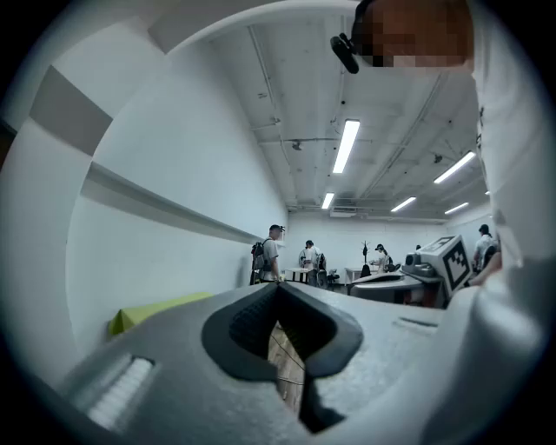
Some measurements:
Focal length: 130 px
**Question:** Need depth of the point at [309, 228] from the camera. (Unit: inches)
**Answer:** Maybe 199.6 inches.

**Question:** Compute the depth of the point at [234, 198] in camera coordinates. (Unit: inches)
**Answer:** I'd estimate 59.6 inches.

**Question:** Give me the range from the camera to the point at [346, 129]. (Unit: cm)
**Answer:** About 144.1 centimeters from the camera.

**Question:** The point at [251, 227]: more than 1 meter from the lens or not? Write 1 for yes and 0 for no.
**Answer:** 1

